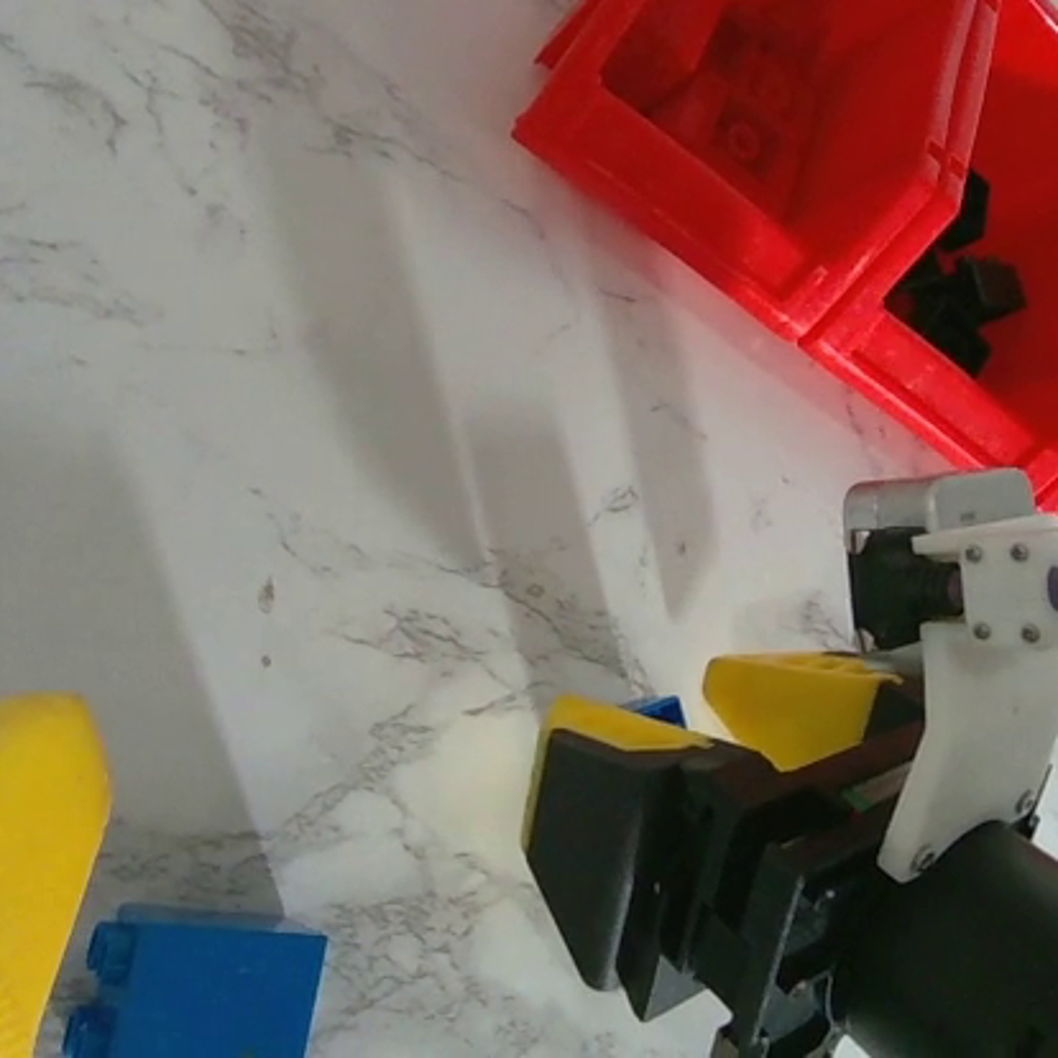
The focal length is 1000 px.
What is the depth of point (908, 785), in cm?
19.3
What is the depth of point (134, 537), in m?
0.24
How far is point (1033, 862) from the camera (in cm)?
19.6
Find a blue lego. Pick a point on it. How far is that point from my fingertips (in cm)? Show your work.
Where the fingertips would meet: pixel (604, 752), depth ~ 9.5 cm
Blue lego: pixel (192, 982), depth ~ 19.7 cm
Ahead = object depth - fingertip depth = 19.7 - 9.5 = 10.2 cm
Right of the fingertips ~ -8.1 cm
Down from the fingertips ~ 7.8 cm
Distance = sqrt(ahead**2 + right**2 + down**2) = sqrt(10.2**2 + (-8.1)**2 + 7.8**2) = 15.2 cm
